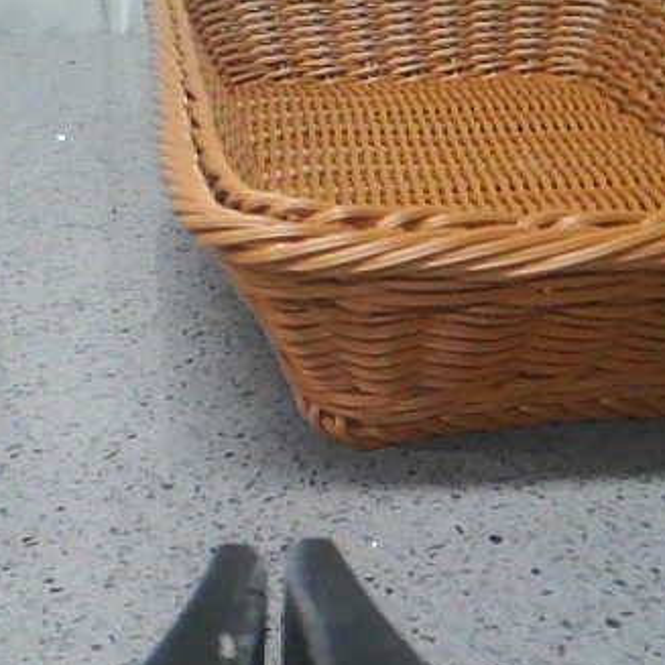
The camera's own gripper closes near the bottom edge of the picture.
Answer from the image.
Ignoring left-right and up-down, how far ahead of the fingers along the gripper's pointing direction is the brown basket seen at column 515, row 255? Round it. Estimated 8 centimetres.
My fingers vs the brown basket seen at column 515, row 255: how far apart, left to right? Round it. Should be 5 centimetres right.
